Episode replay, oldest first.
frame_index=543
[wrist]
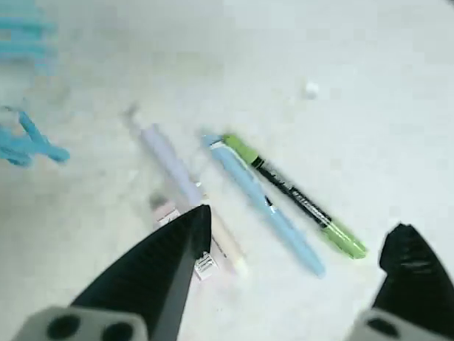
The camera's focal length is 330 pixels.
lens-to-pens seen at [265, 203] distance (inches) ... 9.4
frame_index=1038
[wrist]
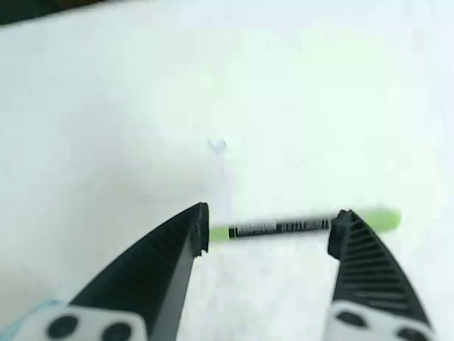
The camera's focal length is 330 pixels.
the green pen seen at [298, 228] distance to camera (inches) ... 9.5
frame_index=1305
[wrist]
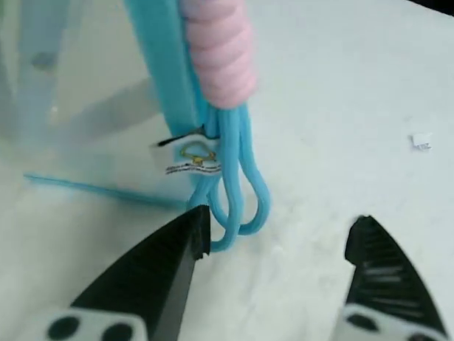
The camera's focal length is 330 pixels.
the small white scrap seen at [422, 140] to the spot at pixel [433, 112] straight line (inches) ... 1.2
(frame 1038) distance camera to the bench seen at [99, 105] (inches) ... 12.1
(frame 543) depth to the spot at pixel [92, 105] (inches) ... 8.8
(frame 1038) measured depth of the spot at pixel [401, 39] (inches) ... 10.2
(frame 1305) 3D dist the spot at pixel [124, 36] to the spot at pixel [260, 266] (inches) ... 8.5
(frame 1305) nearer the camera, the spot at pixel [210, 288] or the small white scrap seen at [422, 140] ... spot at pixel [210, 288]
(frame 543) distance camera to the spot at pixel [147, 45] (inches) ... 9.1
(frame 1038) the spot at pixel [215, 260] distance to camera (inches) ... 9.8
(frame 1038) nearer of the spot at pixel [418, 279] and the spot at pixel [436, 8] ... spot at pixel [418, 279]
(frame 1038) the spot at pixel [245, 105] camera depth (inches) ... 10.8
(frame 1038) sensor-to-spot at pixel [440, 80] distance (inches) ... 9.6
